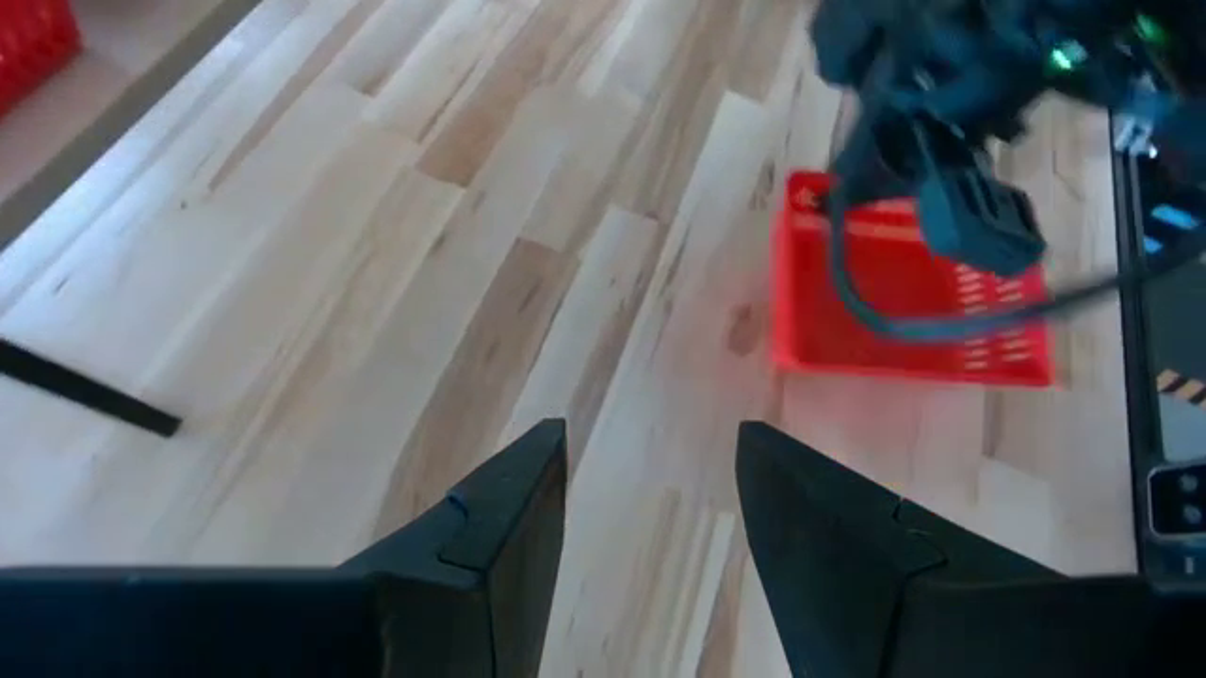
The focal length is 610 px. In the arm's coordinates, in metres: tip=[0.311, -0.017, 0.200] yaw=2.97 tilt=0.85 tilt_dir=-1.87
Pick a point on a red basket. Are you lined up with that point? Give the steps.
Red basket: at (914, 283)
Where the gripper would land, going straight down: (568, 589)
Error right in the image ≈ 0.216 m
Error up in the image ≈ 0.185 m
Image right, in the arm's axes = (cos(yaw), sin(yaw)) = (cos(2.97), sin(2.97)) = (-0.985, 0.171)
Image up, in the arm's axes = (-sin(yaw), cos(yaw)) = (-0.171, -0.985)
Move = error right × image right + error up × image up = 0.216 × (-0.985, 0.171) + 0.185 × (-0.171, -0.985) = (-0.244, -0.145) m
New position = tip + move = (0.311, -0.017) + (-0.244, -0.145) = (0.067, -0.162) m
Length of the move = √((-0.244)² + (-0.145)²) = 0.284 m
Lined up (within 0.02 m)? 0.284 ≥ 0.02, so no
